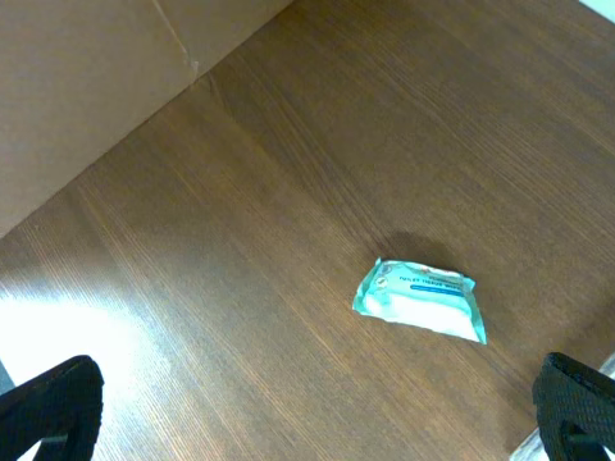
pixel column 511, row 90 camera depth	18.9 inches
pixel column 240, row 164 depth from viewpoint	20.0 inches
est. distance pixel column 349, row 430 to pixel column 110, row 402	14.6 inches
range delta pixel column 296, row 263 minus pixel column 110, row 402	15.0 inches
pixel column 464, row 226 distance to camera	17.4 inches
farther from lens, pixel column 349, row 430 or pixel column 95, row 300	Pixel column 95, row 300
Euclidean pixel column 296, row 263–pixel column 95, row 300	9.2 inches
